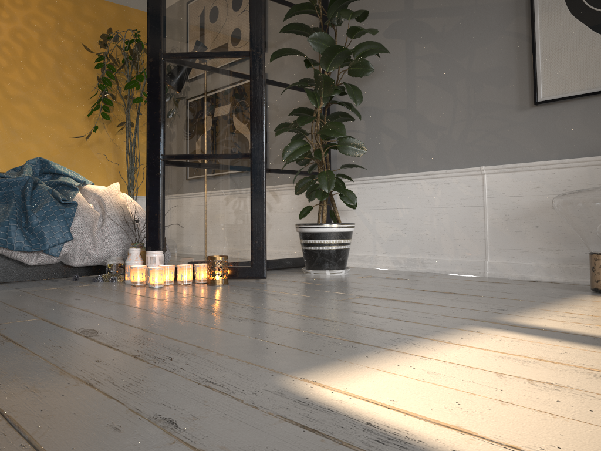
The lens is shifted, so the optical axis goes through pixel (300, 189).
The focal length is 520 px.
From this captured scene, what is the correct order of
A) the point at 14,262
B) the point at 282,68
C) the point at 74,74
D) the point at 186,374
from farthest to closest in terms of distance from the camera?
the point at 74,74
the point at 282,68
the point at 14,262
the point at 186,374

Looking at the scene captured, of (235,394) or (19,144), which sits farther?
(19,144)

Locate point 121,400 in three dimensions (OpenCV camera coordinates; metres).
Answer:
(-0.31, 0.37, 0.91)

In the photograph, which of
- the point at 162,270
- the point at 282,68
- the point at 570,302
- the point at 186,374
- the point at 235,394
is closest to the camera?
the point at 235,394

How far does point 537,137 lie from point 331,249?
4.06 ft

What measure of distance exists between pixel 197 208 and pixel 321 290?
2.83 ft

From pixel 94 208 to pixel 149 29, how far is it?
1107 millimetres

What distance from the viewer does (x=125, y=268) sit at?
104 inches

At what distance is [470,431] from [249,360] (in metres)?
0.54

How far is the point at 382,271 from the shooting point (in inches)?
124

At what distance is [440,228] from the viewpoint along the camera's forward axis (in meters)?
3.05

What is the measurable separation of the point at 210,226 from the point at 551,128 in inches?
71.4

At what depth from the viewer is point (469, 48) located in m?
2.95

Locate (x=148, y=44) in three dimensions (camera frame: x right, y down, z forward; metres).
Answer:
(-0.82, -0.79, 2.82)

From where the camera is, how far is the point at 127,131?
5.09 meters

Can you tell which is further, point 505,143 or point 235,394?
point 505,143

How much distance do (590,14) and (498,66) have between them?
1.62ft

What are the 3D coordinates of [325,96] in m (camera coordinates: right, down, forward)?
(0.13, -0.50, 2.77)

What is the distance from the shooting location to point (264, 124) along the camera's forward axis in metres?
2.76

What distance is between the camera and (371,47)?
3.06 m

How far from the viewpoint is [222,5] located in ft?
9.27

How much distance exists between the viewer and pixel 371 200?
344 centimetres

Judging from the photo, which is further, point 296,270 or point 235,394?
point 296,270
